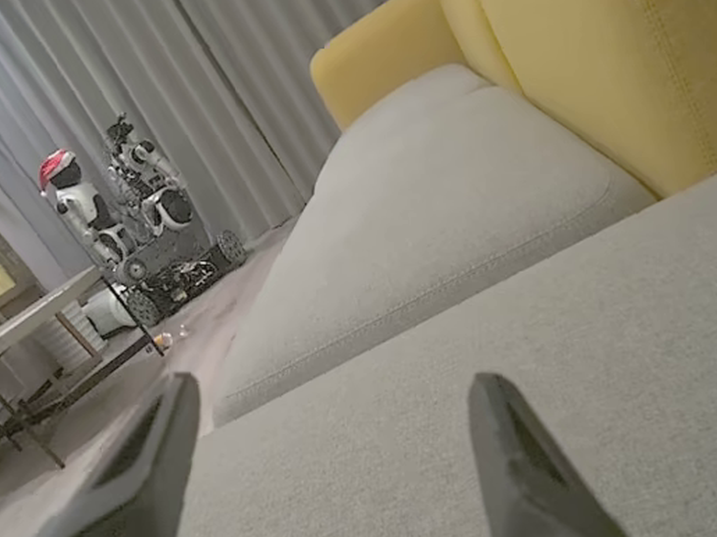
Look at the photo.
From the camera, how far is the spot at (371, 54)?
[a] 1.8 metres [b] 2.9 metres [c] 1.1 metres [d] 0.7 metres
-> b
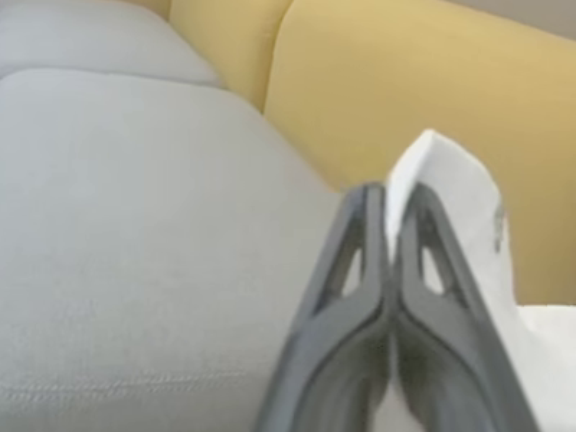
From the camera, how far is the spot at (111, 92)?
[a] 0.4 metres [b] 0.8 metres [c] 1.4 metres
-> c
